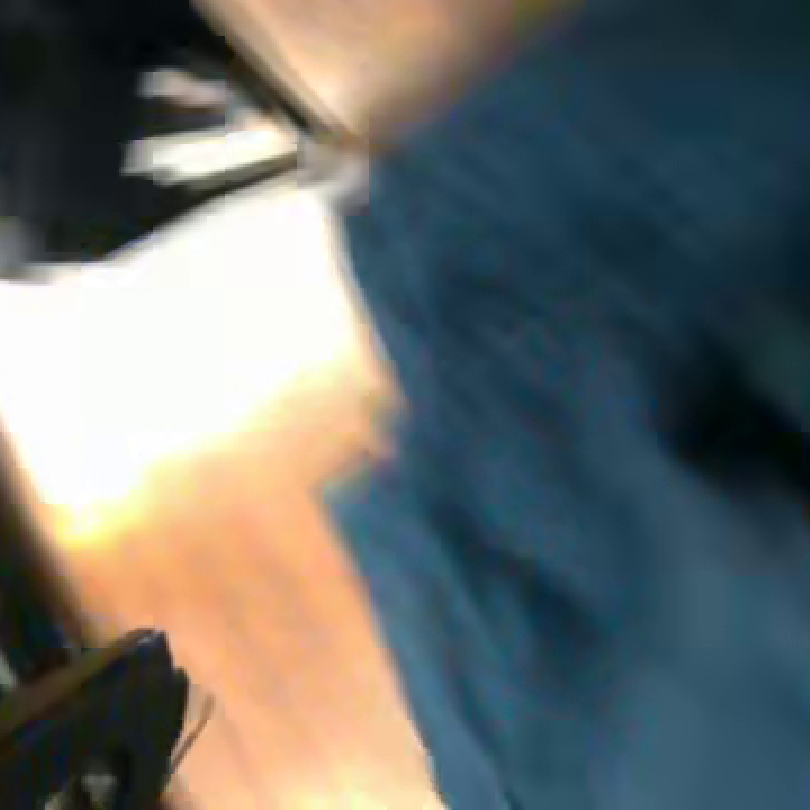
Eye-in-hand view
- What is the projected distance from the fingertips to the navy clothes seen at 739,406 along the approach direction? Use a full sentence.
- The approach-axis offset between the TCP and the navy clothes seen at 739,406 is 10.3 centimeters.
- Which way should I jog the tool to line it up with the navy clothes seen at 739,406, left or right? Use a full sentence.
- To bring the tool in line with the navy clothes seen at 739,406, nudge it right.
